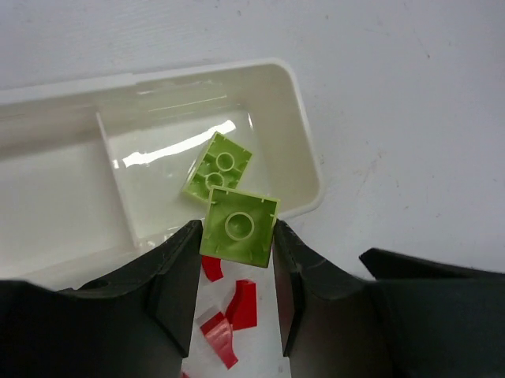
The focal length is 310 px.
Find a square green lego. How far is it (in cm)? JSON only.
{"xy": [241, 218], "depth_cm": 13.6}
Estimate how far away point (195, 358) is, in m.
0.22
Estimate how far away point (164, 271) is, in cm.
8.4
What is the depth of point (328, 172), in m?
0.27
